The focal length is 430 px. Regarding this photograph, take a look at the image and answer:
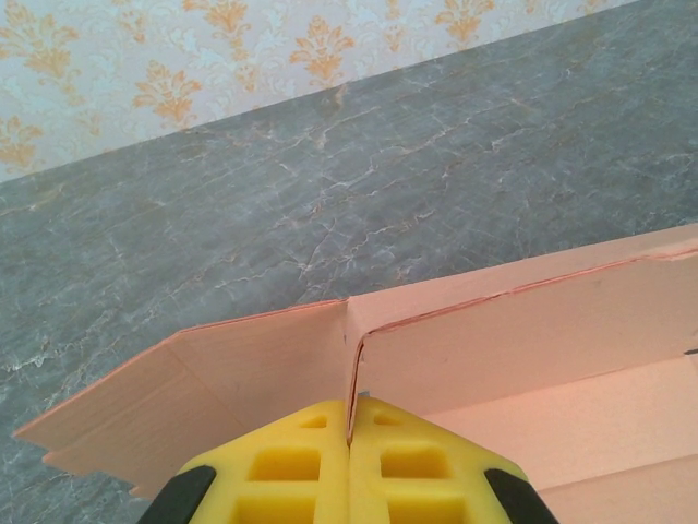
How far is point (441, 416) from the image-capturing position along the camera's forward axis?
178mm

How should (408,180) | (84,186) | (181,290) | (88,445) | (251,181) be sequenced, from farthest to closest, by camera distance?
(84,186), (251,181), (408,180), (181,290), (88,445)

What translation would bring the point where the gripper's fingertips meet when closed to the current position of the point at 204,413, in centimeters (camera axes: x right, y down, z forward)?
(-4.2, 1.0, 3.2)

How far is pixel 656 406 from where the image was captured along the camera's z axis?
6.74 inches

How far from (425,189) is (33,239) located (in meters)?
0.300

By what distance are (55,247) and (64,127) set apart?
0.402 ft

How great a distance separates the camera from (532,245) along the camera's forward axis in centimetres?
25.8

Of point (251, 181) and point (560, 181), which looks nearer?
point (560, 181)

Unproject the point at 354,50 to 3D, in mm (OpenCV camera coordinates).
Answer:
(11, -199, 400)

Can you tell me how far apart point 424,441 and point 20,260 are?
352 mm

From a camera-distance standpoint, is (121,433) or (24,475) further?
(24,475)

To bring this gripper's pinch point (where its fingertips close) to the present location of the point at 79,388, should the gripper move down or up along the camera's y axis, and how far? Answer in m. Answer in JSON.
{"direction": "down", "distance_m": 0.035}

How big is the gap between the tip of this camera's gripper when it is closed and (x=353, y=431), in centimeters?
1.9

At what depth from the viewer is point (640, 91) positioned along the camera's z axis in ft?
1.127

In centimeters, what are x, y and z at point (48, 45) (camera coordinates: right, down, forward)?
(-22.8, -16.8, 32.8)

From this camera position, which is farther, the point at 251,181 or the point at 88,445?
the point at 251,181

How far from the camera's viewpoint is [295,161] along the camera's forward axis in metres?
0.346

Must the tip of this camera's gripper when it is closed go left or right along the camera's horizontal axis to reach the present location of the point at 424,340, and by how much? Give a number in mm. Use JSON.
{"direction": "right", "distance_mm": 24}

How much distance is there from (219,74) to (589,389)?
0.366 m

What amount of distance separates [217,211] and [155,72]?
0.147 metres

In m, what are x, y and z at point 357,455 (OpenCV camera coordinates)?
(0.002, 0.030, 0.067)

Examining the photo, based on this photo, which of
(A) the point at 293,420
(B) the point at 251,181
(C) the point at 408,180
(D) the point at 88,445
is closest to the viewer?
(A) the point at 293,420

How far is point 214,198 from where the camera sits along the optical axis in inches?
12.96

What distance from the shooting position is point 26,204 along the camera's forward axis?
0.360 meters

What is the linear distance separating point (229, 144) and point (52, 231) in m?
0.155

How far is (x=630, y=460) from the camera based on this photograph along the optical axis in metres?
0.164

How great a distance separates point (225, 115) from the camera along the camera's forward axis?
40.5cm
